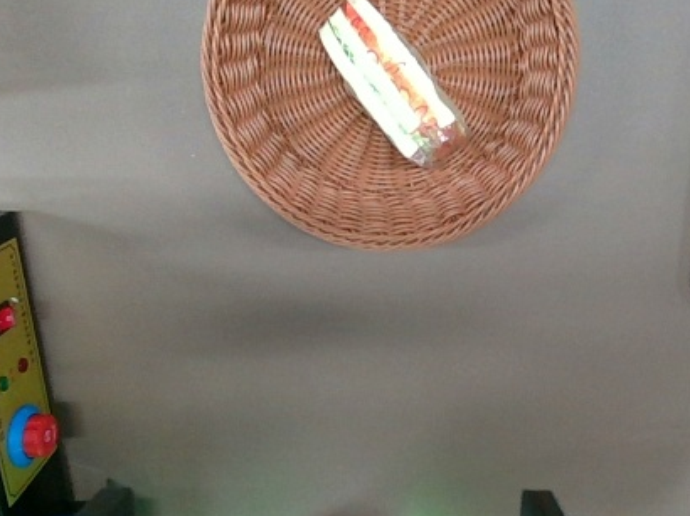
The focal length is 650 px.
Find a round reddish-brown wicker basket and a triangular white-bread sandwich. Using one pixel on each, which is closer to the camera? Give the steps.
Round reddish-brown wicker basket: at (281, 148), depth ≈ 56.6 cm
Triangular white-bread sandwich: at (387, 78), depth ≈ 47.1 cm
Comparison: 47.1 < 56.6
Closer: triangular white-bread sandwich
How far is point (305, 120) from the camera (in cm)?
56.5
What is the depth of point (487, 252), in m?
0.619
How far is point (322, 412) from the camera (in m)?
0.682
